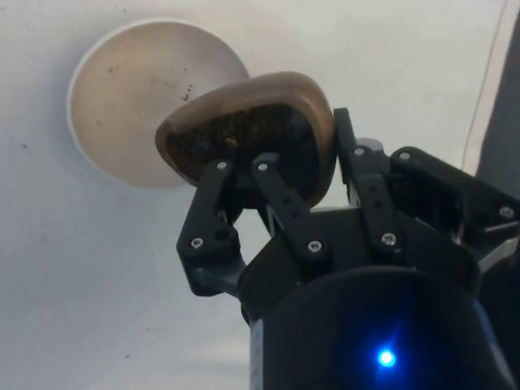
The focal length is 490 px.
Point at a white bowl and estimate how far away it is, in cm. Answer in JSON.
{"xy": [152, 65], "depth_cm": 34.9}
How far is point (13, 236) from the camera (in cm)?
40.4
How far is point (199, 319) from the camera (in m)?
0.530
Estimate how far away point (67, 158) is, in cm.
37.7
